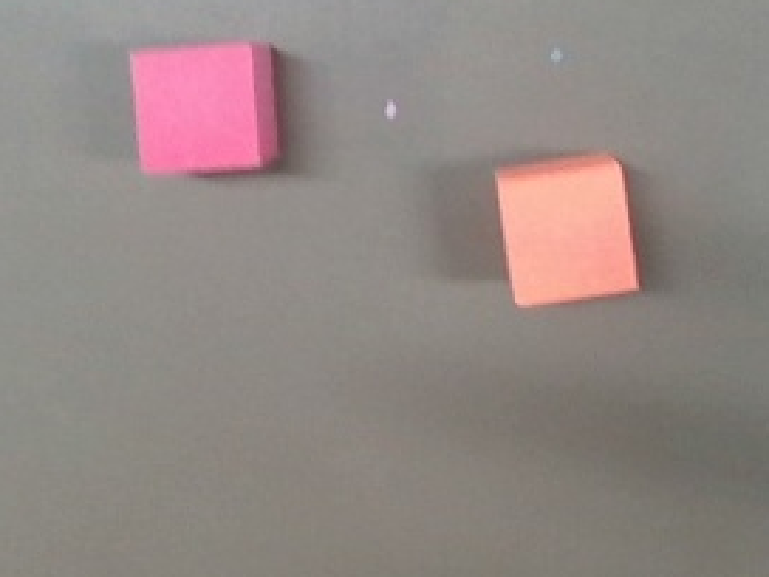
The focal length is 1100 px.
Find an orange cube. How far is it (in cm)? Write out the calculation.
Position in the image: (564, 207)
Endpoints: (557, 161), (577, 298)
Span in pixels = √((577 - 557)² + (298 - 161)²) = 138 px
True span ≈ 6.7 cm
Depth = focal length · true span / span in pixels = 1100 · 6.7 / 138 = 53.4 cm
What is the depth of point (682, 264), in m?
0.59
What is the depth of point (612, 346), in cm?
59.5
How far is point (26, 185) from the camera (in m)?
0.60
